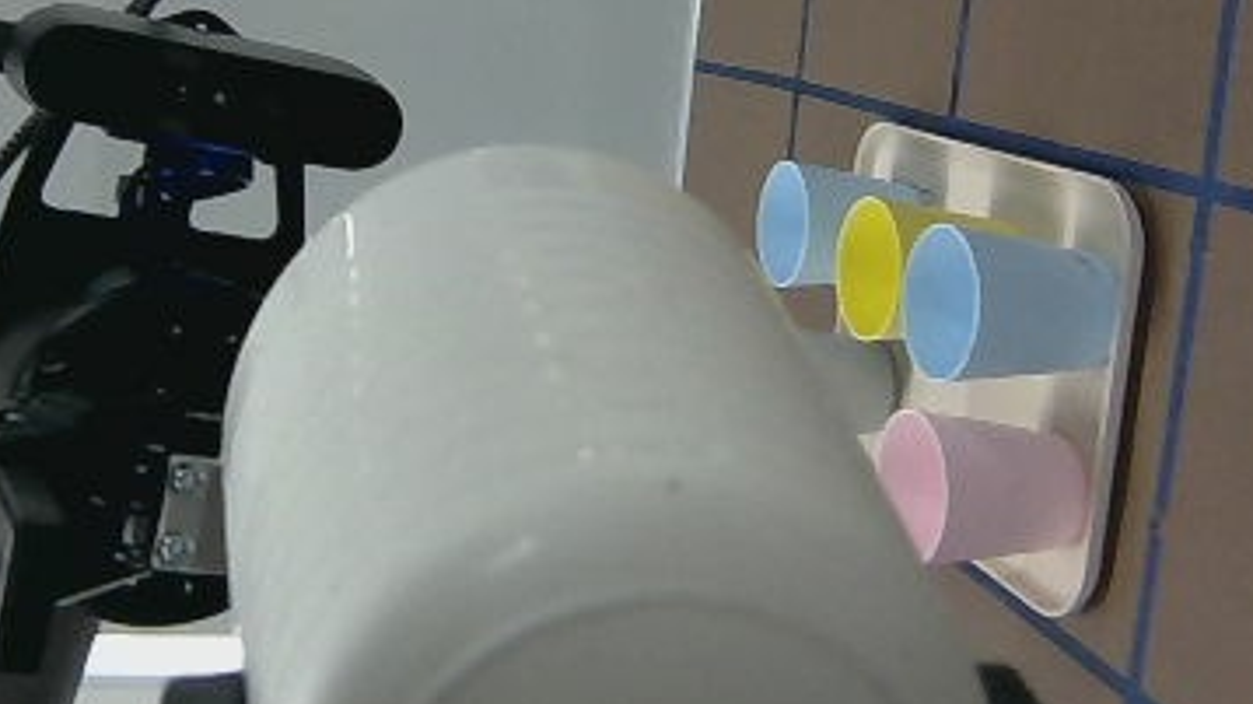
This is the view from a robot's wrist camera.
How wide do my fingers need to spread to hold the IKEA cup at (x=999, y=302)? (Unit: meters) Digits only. 0.064
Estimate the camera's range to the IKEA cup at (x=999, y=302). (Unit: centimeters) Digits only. 74.4
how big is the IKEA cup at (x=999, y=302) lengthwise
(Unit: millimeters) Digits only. 96
